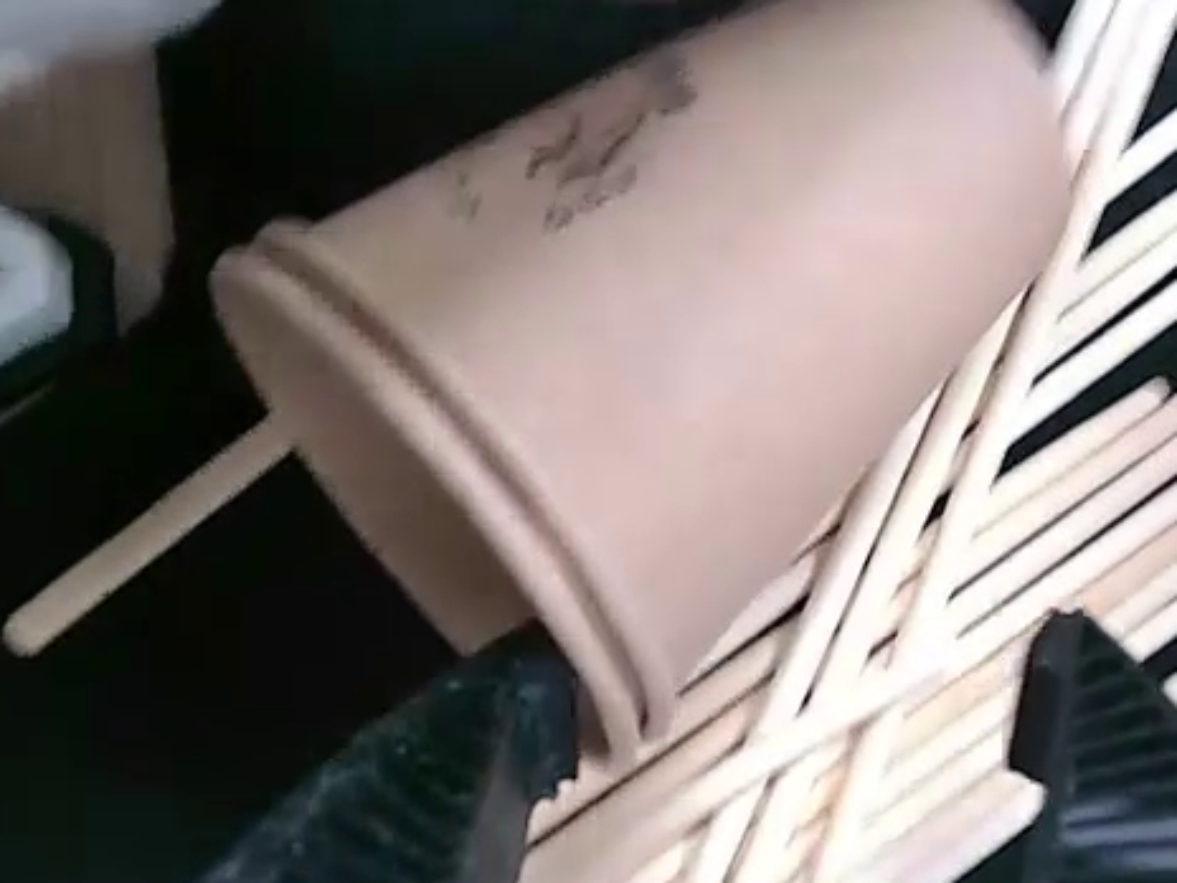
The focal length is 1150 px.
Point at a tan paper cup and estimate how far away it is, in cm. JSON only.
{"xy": [584, 369], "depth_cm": 11.3}
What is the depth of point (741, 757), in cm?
18.5
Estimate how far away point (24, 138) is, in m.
0.17
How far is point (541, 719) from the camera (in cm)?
11.9
